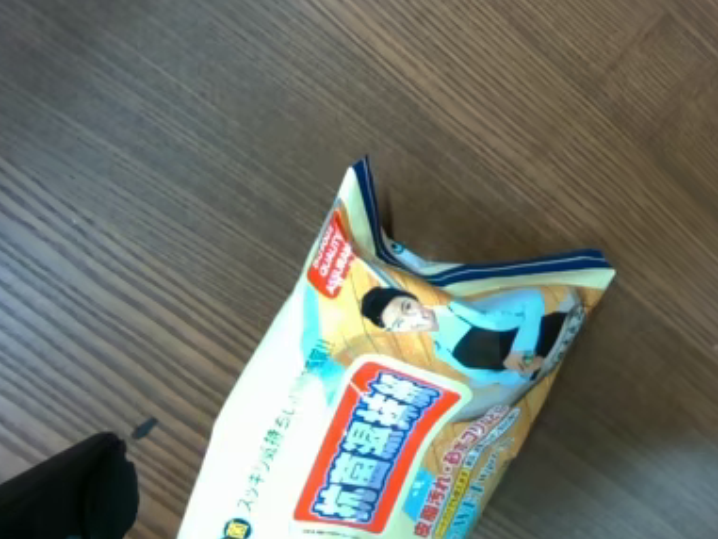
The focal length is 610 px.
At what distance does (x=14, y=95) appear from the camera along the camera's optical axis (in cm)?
25.1

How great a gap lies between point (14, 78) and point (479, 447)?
239 millimetres

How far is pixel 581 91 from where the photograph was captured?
25.5cm

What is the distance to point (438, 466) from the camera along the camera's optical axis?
0.884 ft

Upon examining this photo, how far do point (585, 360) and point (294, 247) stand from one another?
14.6 centimetres

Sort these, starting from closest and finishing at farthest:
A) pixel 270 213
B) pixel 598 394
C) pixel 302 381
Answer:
pixel 302 381 < pixel 270 213 < pixel 598 394

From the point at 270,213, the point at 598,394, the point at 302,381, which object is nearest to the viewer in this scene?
the point at 302,381

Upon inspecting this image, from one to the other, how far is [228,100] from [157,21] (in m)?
0.039

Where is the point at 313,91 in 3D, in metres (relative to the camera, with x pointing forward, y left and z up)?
(0.253, 0.018, 0.073)

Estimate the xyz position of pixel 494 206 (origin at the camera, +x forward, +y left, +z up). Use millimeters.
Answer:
(266, -60, 28)

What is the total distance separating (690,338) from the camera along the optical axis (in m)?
0.284

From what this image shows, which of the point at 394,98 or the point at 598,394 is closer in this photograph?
the point at 394,98

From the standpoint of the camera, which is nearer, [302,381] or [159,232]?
[302,381]

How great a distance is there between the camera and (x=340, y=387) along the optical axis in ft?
0.801

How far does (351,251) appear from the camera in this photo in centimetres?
21.0

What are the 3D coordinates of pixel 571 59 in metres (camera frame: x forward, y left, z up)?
(0.252, -0.092, 0.091)

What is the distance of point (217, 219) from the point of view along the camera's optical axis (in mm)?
264

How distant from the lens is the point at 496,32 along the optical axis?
0.815ft

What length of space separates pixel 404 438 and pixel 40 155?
186 millimetres

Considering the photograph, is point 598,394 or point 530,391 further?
point 598,394

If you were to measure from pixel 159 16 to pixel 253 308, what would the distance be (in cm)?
12.3

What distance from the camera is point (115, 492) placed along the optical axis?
9.8cm

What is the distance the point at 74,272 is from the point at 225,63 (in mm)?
106
